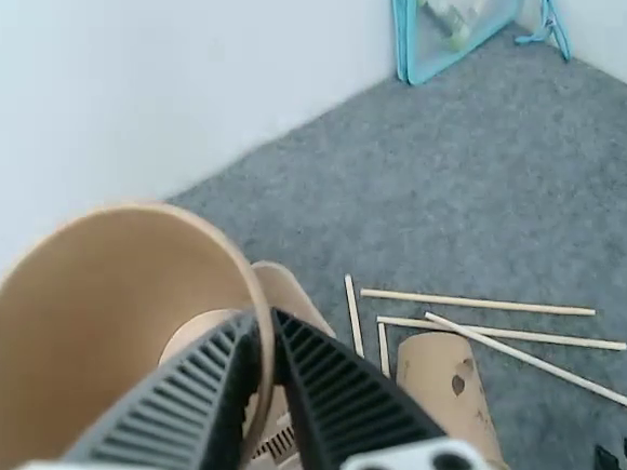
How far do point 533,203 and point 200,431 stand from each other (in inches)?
15.45

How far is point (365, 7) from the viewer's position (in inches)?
18.96

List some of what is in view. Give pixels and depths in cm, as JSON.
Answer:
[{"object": "tan paper cup", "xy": [96, 331], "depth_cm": 16.5}]

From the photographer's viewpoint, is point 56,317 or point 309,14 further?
point 309,14

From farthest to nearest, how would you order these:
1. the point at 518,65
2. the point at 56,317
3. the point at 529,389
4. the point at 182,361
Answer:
1. the point at 518,65
2. the point at 529,389
3. the point at 56,317
4. the point at 182,361

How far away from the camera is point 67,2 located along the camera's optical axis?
0.332m

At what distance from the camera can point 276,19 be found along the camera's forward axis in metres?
0.440

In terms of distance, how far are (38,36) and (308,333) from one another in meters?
0.333

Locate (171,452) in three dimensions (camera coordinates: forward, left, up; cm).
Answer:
(8.0, 2.3, -3.5)

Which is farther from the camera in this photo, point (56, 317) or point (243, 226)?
point (243, 226)

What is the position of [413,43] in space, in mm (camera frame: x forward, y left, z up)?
(497, -100, 192)

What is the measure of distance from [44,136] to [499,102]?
395 millimetres

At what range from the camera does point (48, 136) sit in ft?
1.276

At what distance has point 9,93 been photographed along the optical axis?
0.352 m

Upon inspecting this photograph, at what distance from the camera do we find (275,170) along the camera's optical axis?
40.8 cm

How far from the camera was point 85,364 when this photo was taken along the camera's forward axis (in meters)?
0.161

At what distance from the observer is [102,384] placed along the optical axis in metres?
0.164
